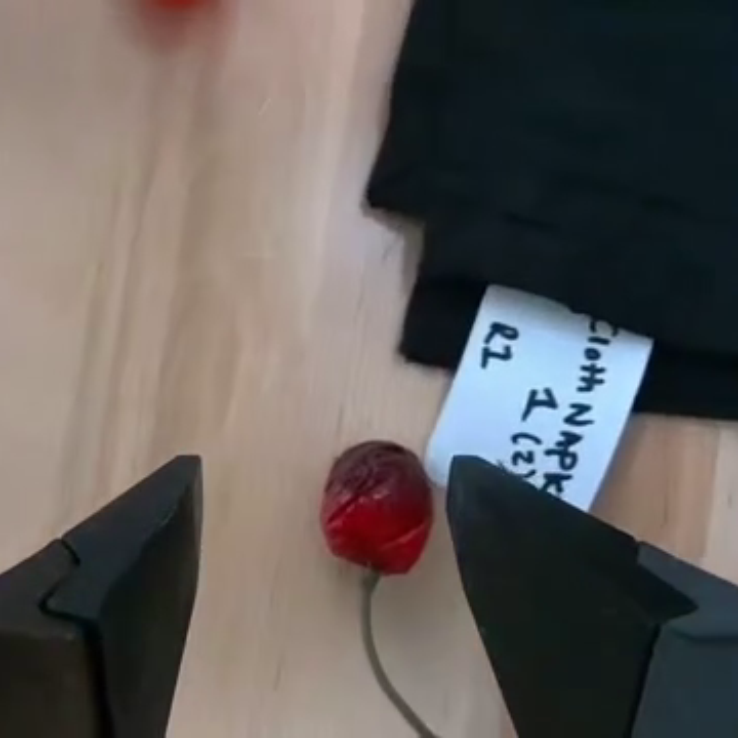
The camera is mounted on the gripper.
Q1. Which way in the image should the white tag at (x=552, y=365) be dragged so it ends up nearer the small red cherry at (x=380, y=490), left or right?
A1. Left.

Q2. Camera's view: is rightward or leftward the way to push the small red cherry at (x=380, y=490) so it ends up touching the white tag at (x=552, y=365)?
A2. Rightward.

